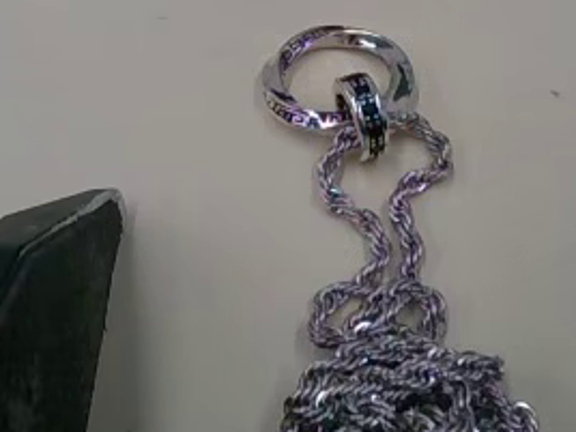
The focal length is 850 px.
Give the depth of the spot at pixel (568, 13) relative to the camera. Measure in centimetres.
roughly 12 centimetres
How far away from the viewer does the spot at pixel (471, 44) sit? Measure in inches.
roughly 5 inches
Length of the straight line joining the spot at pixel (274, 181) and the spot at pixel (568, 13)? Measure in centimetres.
roughly 5 centimetres
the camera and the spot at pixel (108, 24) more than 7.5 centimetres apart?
yes
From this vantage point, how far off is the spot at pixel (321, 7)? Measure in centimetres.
roughly 12 centimetres
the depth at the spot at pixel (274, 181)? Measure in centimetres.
roughly 11 centimetres
